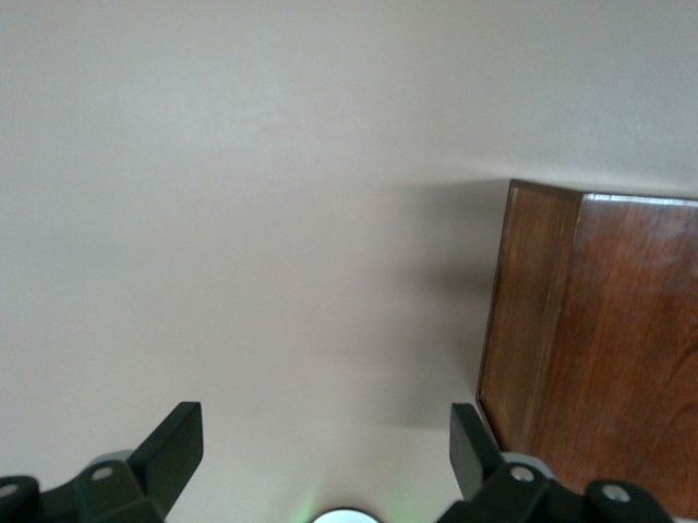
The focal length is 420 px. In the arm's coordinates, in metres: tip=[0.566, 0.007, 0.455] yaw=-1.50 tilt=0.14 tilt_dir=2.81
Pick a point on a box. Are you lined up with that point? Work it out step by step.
Box: pixel (611, 349)
Going straight down, the gripper lands at: (362, 240)
Gap right in the image ~ 0.251 m
Gap up in the image ~ -0.077 m
Image right, in the arm's axes = (cos(yaw), sin(yaw)) = (cos(-1.50), sin(-1.50)) = (0.071, -0.997)
Image up, in the arm's axes = (-sin(yaw), cos(yaw)) = (0.997, 0.071)
Move = gap right * image right + gap up * image up = 0.251 * (0.071, -0.997) + (-0.077) * (0.997, 0.071) = (-0.059, -0.256) m
Target = tip + move = (0.566, 0.007) + (-0.059, -0.256) = (0.507, -0.249) m
Length of the move = sqrt((-0.059)**2 + (-0.256)**2) = 0.263 m
Lined up (within 0.02 m)? 0.263 >= 0.02, so no
